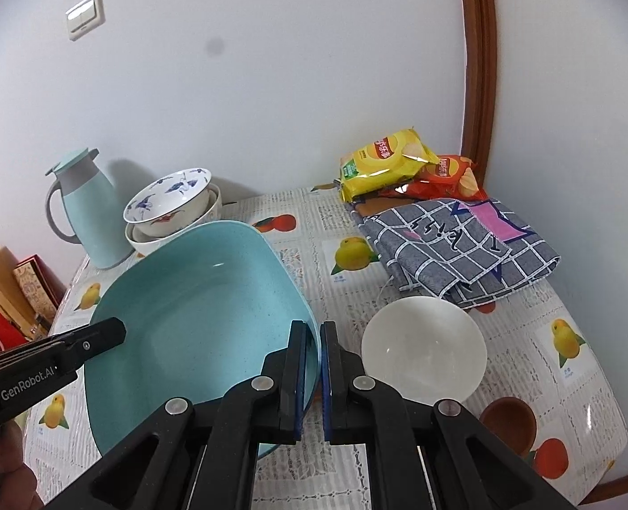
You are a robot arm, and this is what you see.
(1) Camera-to-pixel (410, 235) range? Roughly is fine.
Solution: Around 14 inches
(2) From the camera, how far is pixel (336, 297)? Roughly is fine.
Solution: Around 14 inches
(3) camera to pixel (410, 267) longer than camera to pixel (305, 115)? (Y/N)
Solution: N
(4) Is pixel (448, 130) or is pixel (107, 341) the farther one from the camera?
Solution: Pixel (448, 130)
(5) What's the distance from my viewpoint to pixel (366, 276)? Roughly is fine.
Solution: Around 15 inches
(6) What is the distance between pixel (410, 235) and pixel (305, 115), measured point to point? Roughly is fine.
Solution: Around 12 inches
